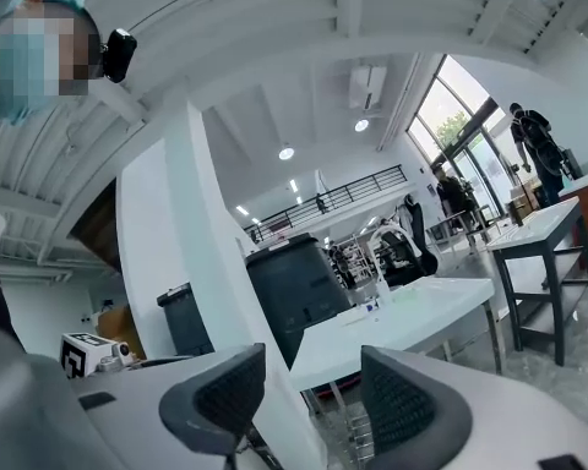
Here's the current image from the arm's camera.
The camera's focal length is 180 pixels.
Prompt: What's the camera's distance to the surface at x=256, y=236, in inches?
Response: I'd say 251.6 in.

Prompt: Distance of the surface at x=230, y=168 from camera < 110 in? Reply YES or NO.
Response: NO

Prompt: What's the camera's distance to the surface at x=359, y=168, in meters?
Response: About 6.796 m.

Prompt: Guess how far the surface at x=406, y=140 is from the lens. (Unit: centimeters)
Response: About 586.3 cm.

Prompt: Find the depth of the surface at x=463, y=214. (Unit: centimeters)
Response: Close to 225.4 cm.

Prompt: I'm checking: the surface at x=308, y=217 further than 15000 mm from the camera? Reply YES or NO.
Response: NO

